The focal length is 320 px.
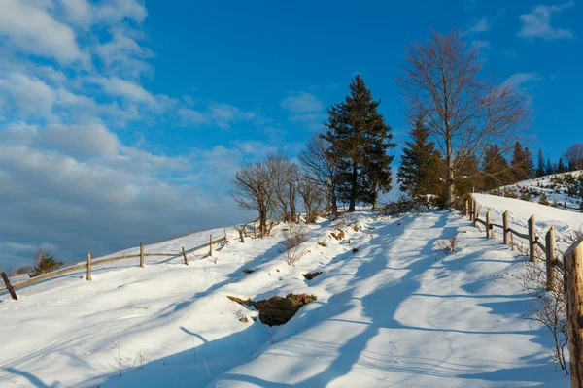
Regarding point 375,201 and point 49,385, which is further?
point 375,201

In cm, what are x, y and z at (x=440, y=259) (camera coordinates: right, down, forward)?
(498, 219, 1078)

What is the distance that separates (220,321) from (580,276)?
9099 mm

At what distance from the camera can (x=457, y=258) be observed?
10320 millimetres

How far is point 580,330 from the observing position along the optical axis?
3.04 m

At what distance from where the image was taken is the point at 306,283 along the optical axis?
12.7 meters

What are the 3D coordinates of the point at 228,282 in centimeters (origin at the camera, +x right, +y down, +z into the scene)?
(-291, 413, 1498)

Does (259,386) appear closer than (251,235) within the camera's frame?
Yes

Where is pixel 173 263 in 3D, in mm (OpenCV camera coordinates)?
(-6843, 4027, 18719)

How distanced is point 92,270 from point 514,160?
25.8m

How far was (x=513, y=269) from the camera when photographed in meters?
8.20

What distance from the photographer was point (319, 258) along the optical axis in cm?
1675

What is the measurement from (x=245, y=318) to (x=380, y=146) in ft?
84.5

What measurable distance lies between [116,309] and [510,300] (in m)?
12.0

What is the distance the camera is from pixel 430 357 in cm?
498

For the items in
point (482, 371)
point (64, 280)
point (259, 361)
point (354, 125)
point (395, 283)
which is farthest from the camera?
point (354, 125)

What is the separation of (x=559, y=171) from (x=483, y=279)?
93.4m

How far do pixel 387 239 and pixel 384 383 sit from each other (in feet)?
44.7

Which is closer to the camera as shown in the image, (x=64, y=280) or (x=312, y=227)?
(x=64, y=280)

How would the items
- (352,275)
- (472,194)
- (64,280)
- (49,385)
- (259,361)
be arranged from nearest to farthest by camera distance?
(259,361)
(49,385)
(352,275)
(64,280)
(472,194)

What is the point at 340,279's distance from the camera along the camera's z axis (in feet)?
39.1

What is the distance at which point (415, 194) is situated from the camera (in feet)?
88.2

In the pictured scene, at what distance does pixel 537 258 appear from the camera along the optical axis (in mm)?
7668
